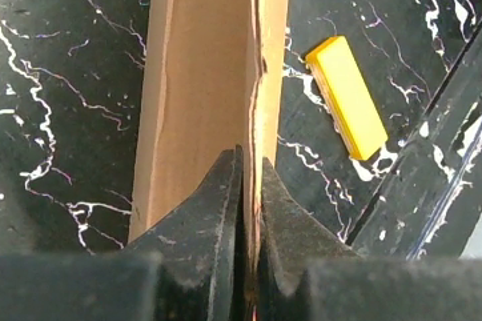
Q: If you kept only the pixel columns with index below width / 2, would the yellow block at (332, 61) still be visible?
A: No
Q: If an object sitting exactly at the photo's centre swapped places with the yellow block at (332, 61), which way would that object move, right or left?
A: Right
